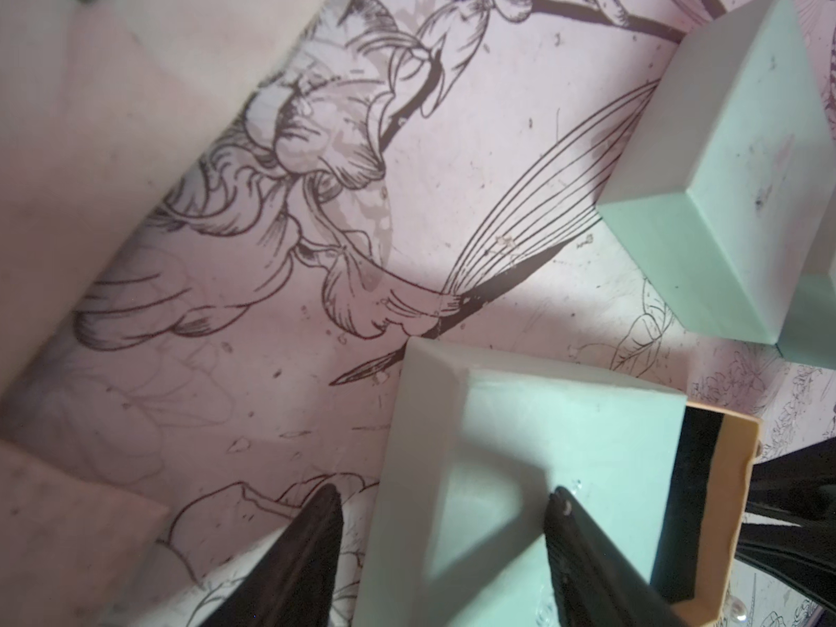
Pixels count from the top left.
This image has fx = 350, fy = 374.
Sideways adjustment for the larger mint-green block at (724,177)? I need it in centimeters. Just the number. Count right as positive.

9.5

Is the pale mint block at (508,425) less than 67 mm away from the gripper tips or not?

yes

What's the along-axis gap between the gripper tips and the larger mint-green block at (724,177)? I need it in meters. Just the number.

0.062

